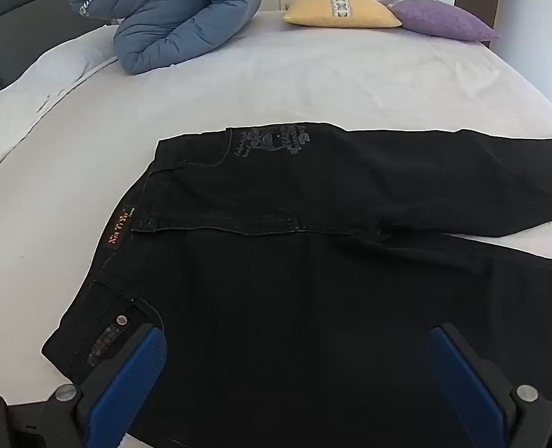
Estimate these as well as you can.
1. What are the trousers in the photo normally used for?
Wearing on the legs
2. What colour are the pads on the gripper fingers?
Blue
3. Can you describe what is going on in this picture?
A pair of dark trousers is laid out sideways on a bed with a white sheet. Bunched-up bedding and a couple of cushions sit further back on the bed. Two gripper fingers reach in from the bottom of the view.
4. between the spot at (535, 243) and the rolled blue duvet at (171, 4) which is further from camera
My answer is the rolled blue duvet at (171, 4).
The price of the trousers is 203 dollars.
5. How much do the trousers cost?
The trousers cost 203 dollars.
